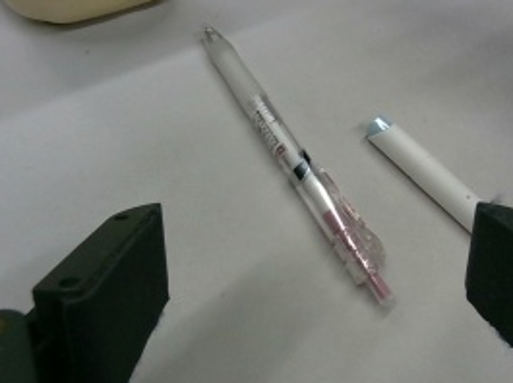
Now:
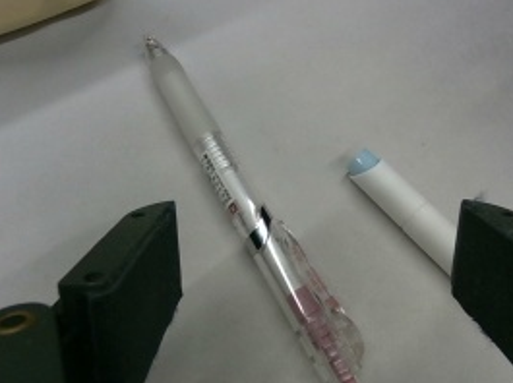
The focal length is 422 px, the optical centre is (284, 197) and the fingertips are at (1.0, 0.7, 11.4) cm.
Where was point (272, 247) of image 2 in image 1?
[312, 177]
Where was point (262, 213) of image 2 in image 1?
[303, 155]
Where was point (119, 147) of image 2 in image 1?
[185, 106]
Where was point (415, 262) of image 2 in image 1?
[421, 202]
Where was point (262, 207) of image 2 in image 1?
[303, 151]
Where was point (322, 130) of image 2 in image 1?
[344, 103]
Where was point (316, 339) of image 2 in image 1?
[349, 243]
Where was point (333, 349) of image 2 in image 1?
[362, 250]
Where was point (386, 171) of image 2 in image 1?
[397, 131]
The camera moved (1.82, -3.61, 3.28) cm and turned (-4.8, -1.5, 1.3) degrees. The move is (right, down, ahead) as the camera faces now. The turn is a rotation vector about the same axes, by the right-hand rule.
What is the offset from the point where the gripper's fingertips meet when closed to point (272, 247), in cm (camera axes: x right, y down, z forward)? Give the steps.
Same point in image 1: (312, 177)
Lens distortion: small
Without the rotation = (312, 177) rotated by (4.8, 1.5, -1.3) degrees = (323, 140)
Shift in y = 140 − 247 = -107 px
Pixels from centre = 140 − 197 = -57 px
Depth = (focal length × move down − pixels from centre × move ahead) / shift = (422 × (-3.61) − (-57) × 3.28) / (-107) = (-1523.42 − (-186.96)) / (-107) = -1336.46 / (-107) = 12.5 cm
Right of the camera = (x − centre x) × depth / focal length = (272 − 284) × 12.5 / 422 = -0.4 cm
Down from the camera = (y − centre y) × depth / focal length = (247 − 197) × 12.5 / 422 = 1.5 cm
From the fingertips = (right, down, depth) − fingertips = (-0.4, 1.5, 12.5) − (1.0, 0.7, 11.4) = (-1.4, 0.8, 1.1) cm
Would the fingertips close on that exact spot? maybe
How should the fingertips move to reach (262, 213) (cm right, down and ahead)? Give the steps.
Same point in image 1: (303, 155)
Lens distortion: small
Without the rotation = (303, 155) rotated by (4.8, 1.5, -1.3) degrees = (313, 118)
Shift in y = 118 − 213 = -95 px
Pixels from centre = 118 − 197 = -79 px
Depth = (focal length × move down − pixels from centre × move ahead) / shift = (422 × (-3.61) − (-79) × 3.28) / (-95) = (-1523.42 − (-259.12)) / (-95) = -1264.3 / (-95) = 13.3 cm
Right of the camera = (x − centre x) × depth / focal length = (262 − 284) × 13.3 / 422 = -0.7 cm
Down from the camera = (y − centre y) × depth / focal length = (213 − 197) × 13.3 / 422 = 0.5 cm
From the fingertips = (right, down, depth) − fingertips = (-0.7, 0.5, 13.3) − (1.0, 0.7, 11.4) = (-1.7, -0.2, 1.9) cm
Would the fingertips close on that exact spot? no
